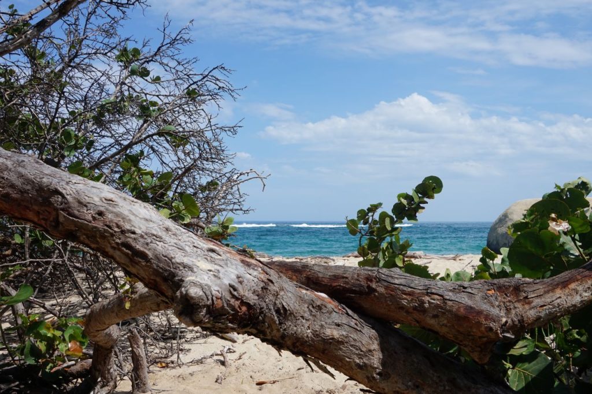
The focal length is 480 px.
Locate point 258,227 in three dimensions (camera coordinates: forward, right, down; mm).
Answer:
(64688, -5013, 4158)

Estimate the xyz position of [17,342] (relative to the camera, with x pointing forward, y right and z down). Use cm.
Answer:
(496, -287, 150)

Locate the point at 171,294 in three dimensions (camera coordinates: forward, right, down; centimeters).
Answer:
(187, -48, 38)

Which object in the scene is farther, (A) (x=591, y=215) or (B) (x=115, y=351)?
(B) (x=115, y=351)

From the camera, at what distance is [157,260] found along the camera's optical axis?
1865mm

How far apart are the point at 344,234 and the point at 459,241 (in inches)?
458

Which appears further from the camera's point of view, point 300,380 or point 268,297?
point 300,380

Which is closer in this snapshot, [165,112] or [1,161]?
[1,161]

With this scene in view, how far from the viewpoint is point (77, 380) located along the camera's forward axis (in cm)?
395

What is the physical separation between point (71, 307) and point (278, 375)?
2.86 metres

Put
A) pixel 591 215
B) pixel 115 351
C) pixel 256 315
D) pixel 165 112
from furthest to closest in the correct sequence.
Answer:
1. pixel 165 112
2. pixel 115 351
3. pixel 591 215
4. pixel 256 315

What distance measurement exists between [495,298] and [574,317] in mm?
673

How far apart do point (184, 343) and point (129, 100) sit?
268 cm

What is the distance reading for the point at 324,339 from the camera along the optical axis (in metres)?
2.02

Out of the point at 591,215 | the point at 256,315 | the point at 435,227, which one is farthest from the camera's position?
the point at 435,227

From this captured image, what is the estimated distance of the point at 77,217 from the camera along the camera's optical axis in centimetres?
197

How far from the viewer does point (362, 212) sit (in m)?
3.38

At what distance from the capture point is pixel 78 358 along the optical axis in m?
3.91

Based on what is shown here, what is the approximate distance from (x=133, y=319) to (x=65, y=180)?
9.49ft

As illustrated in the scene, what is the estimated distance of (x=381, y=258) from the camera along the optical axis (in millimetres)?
3250

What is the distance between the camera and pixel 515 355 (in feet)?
7.57

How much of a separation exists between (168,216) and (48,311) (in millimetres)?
1340

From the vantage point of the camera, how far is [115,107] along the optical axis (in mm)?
4945
